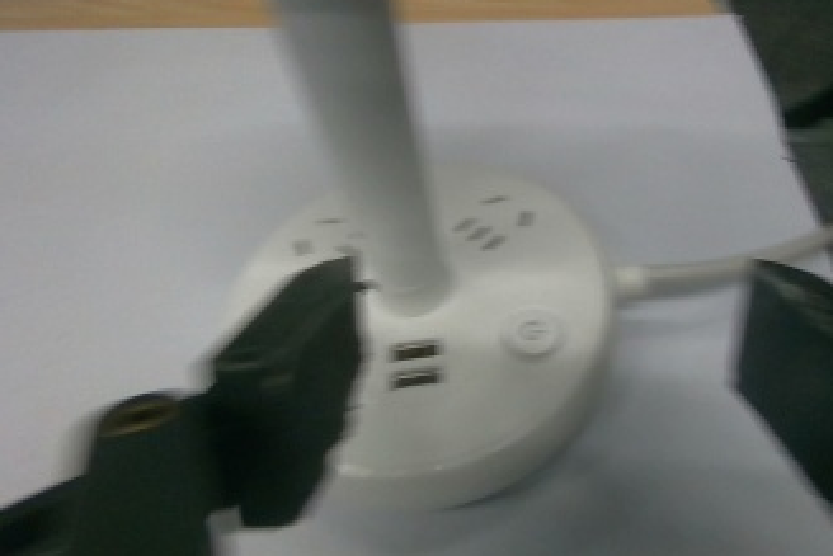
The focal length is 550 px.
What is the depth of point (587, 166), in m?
0.24
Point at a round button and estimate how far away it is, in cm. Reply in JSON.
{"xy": [529, 328], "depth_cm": 15.6}
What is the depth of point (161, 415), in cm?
6.2
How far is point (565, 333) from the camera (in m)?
0.15
